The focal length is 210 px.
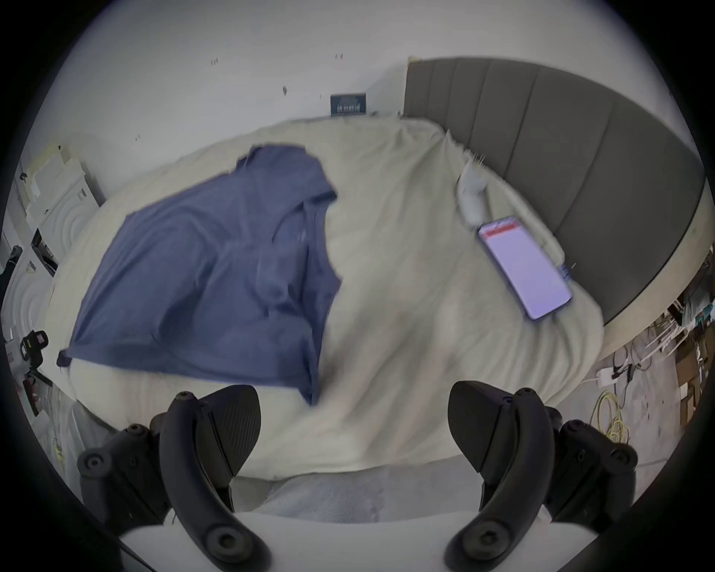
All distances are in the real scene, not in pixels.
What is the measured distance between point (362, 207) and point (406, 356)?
9.02 inches

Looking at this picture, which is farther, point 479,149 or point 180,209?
point 479,149

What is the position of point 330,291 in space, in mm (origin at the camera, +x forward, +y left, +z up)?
(232, 30, -5)

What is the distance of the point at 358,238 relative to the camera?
0.28m

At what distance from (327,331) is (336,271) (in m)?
0.07

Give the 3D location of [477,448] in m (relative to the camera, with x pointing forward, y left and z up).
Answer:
(0.060, -0.049, -0.066)

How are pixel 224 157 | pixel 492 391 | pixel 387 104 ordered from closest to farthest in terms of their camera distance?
pixel 492 391
pixel 224 157
pixel 387 104

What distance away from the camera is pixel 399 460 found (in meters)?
0.14

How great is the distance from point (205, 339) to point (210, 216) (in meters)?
0.23

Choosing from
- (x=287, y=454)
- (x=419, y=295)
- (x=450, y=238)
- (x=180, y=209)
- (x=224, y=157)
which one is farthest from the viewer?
(x=224, y=157)

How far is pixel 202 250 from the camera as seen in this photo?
26.8 cm

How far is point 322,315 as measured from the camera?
8.42 inches

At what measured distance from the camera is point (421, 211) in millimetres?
307

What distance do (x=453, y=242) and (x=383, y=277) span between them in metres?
0.12

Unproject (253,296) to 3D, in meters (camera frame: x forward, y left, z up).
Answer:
(0.217, 0.116, -0.011)

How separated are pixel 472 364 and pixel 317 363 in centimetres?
15.3

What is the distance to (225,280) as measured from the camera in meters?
0.23

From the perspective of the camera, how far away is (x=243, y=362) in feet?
0.61

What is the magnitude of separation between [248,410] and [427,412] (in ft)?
0.49

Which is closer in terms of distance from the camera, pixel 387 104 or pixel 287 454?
pixel 287 454

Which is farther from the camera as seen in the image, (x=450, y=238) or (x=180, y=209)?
(x=180, y=209)

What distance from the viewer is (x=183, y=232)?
0.967 ft

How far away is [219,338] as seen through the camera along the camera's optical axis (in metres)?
0.20
